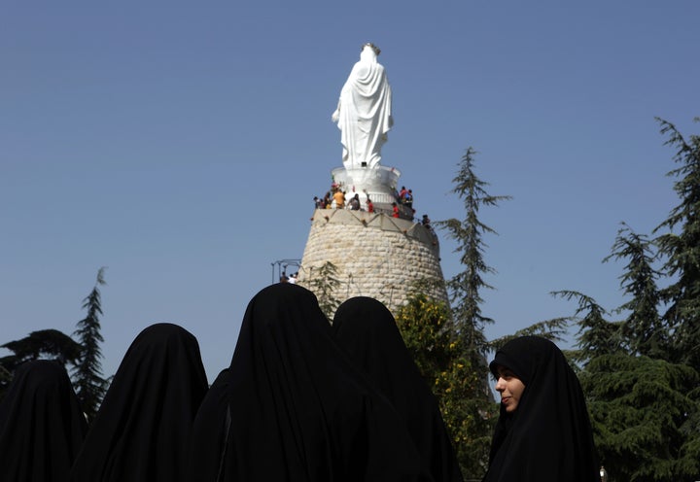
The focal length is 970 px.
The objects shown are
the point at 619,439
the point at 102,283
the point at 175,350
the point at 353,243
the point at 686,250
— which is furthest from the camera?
the point at 353,243

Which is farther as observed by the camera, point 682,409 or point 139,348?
point 682,409

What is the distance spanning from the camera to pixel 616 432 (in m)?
14.6

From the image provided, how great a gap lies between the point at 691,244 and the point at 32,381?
1427 cm

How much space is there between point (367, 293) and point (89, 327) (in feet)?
27.0

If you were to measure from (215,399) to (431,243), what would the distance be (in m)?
25.6

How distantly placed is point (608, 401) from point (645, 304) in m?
2.67

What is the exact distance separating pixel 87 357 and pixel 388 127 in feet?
39.3

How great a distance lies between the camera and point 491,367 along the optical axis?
168 inches

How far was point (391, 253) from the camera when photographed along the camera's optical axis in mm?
27062

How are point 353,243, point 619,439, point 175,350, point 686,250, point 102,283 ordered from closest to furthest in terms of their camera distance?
point 175,350, point 619,439, point 686,250, point 102,283, point 353,243

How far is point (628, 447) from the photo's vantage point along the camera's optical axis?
14070mm

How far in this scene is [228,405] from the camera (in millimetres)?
2979

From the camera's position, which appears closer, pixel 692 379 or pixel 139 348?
pixel 139 348

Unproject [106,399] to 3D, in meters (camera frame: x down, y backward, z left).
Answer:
(0.66, -3.99, 1.01)

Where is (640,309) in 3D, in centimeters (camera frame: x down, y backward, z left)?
(119, -1686, -506)

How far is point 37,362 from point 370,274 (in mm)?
21926

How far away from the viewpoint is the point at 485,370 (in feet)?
62.8

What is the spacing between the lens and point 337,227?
27.1 m

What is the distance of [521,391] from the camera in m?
4.13

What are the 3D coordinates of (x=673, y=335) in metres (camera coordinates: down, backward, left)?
(1.62, -16.52, -5.52)

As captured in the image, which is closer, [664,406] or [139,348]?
[139,348]

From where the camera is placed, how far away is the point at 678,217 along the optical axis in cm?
1702
